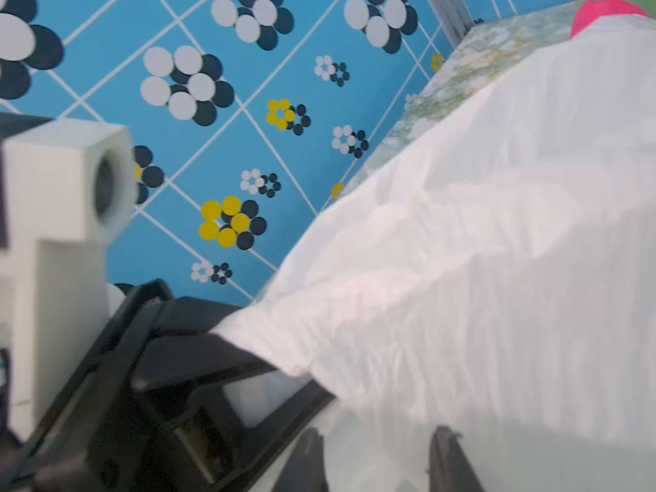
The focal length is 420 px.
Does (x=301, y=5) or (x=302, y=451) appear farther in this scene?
(x=301, y=5)

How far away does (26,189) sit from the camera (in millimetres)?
120

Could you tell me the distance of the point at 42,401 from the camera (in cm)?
13.3

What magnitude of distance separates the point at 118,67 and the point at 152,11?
7.9 centimetres

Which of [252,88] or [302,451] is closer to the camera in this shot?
[302,451]

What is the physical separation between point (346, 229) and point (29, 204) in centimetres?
9.2

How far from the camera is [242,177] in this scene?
2.097ft

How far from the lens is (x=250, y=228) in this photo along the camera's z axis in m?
0.663

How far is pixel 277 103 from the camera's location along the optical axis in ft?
2.094

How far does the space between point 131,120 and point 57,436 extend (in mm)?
504

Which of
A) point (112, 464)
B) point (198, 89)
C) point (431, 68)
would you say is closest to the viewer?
point (112, 464)

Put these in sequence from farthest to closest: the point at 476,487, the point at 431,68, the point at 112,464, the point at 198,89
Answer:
the point at 431,68 → the point at 198,89 → the point at 112,464 → the point at 476,487

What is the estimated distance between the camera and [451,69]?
2.117 ft

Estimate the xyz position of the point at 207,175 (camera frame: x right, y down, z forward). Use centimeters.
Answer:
(-16.9, -9.7, 61.3)

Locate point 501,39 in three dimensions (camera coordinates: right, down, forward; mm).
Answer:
(265, -293, 598)

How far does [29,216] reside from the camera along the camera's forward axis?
0.402 feet

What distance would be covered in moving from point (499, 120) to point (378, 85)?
62.9 centimetres

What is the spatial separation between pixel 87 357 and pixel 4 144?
0.222 ft

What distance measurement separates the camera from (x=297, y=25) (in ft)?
2.051

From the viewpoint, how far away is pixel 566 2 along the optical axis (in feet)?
1.884

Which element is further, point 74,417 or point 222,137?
point 222,137

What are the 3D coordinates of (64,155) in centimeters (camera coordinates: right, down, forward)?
(-7.1, -2.3, 11.9)

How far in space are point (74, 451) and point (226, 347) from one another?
4.4cm
